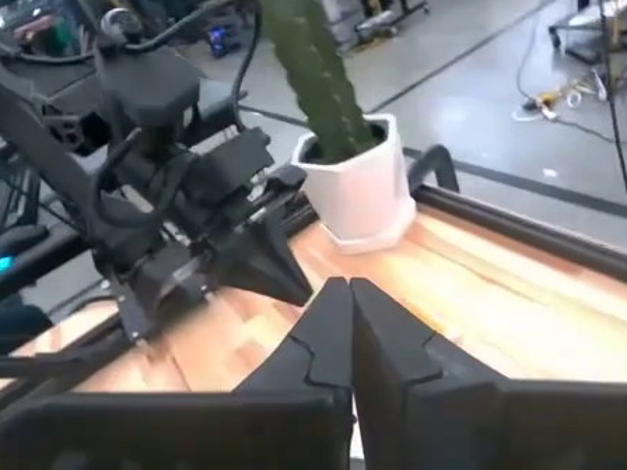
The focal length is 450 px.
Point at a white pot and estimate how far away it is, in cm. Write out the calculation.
Pixel: (357, 189)
Opposite edges: (308, 198), (406, 175)
Apparent size = √((406 − 308)² + (198 − 175)²) = 101 px
Actual size ≈ 12.6 cm
Distance from the camera = focal length × actual size ÷ apparent size = 450 × 12.6 ÷ 101 = 56.1 cm
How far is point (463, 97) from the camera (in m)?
2.89
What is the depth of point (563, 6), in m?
3.53
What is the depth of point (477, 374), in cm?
6.2
